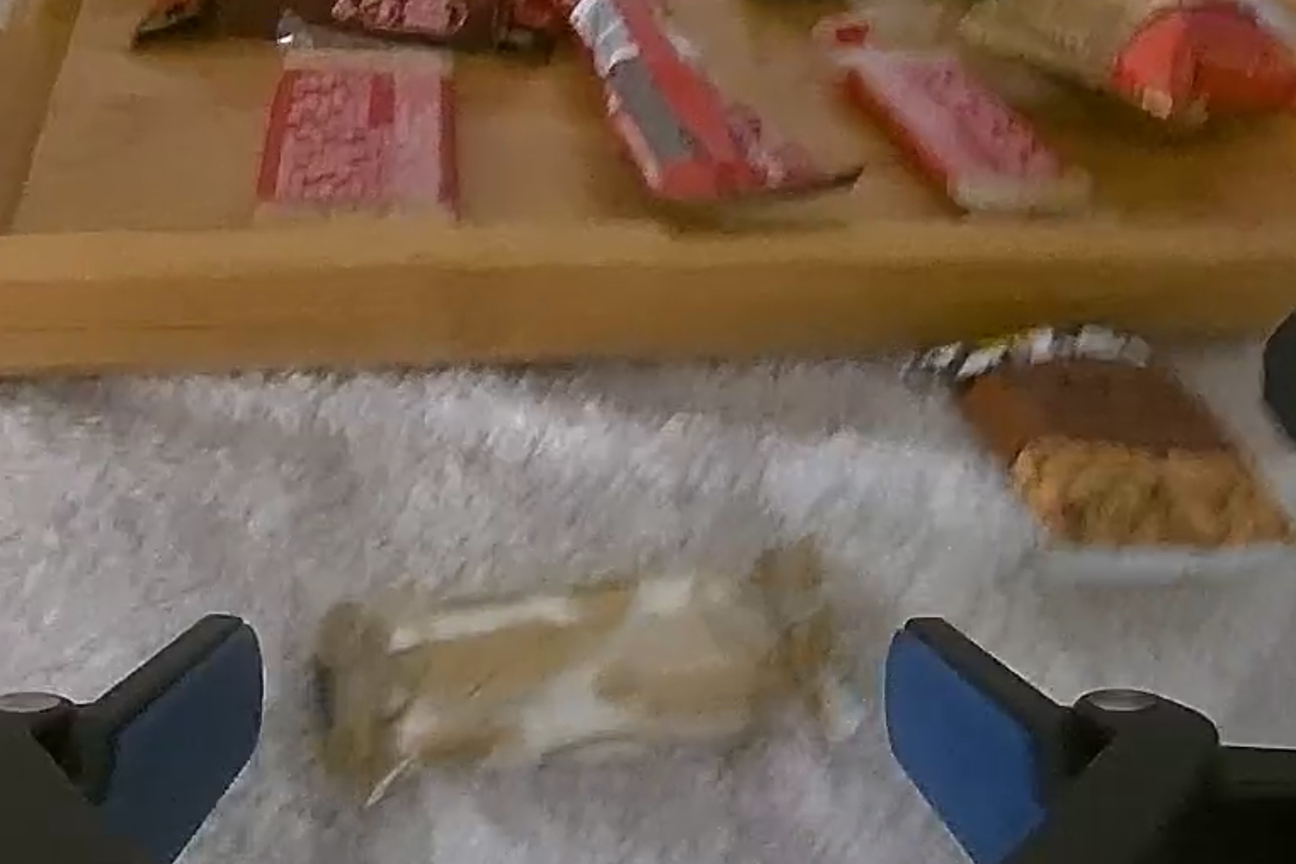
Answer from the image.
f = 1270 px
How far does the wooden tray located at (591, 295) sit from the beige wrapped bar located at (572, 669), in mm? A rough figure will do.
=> 61 mm
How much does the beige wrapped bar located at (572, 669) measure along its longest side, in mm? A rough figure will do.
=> 74 mm
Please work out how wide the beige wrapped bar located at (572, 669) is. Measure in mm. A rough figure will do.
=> 23 mm
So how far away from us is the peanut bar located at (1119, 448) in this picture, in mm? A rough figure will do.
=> 187 mm
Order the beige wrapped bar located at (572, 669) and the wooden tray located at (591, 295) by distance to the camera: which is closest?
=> the beige wrapped bar
